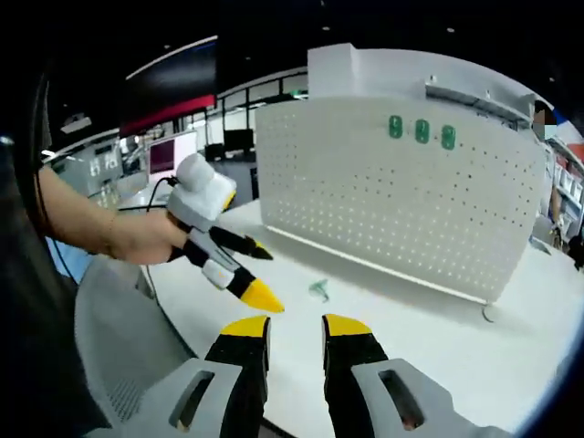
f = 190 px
[INFO] pixel (193,119) z-depth: 4911 mm.
[INFO] estimated depth of pixel (318,61): 2090 mm.
[INFO] camera range to pixel (224,335): 75 mm.
[INFO] viewer distance to pixel (357,340): 72 mm.
[INFO] pixel (411,84) vs pixel (182,149) closest: Pixel (182,149).
